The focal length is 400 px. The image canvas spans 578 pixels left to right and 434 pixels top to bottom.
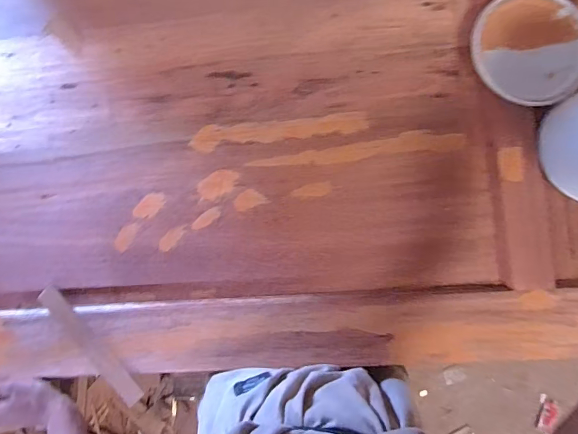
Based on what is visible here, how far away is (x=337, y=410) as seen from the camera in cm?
51.3

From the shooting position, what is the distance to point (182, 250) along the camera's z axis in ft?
2.123

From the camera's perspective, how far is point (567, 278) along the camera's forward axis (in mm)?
664

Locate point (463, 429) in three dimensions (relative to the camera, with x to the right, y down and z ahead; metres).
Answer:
(0.616, 0.767, 1.583)

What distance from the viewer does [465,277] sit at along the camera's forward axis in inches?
26.17

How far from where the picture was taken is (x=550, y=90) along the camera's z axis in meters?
0.660

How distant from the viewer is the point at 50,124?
2.133 feet

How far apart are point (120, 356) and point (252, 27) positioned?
59.7 centimetres

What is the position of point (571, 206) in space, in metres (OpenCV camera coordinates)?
(0.416, -0.018, 0.664)

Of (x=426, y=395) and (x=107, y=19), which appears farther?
(x=426, y=395)

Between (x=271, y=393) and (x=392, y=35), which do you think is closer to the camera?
(x=271, y=393)

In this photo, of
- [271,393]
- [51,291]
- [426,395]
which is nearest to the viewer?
[271,393]

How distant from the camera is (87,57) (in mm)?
645

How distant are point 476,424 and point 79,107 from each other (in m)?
1.688

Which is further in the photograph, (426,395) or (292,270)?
(426,395)

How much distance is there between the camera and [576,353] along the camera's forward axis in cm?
65.3

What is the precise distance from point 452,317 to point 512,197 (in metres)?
0.205

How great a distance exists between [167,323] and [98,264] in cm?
15.0

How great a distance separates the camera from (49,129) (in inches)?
25.52

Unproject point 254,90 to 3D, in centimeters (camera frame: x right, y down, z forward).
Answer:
(-6.0, -21.2, 66.6)

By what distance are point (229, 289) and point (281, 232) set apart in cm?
12.4

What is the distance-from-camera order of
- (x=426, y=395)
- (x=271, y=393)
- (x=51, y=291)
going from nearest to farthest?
(x=271, y=393)
(x=51, y=291)
(x=426, y=395)

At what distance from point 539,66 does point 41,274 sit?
0.856 metres
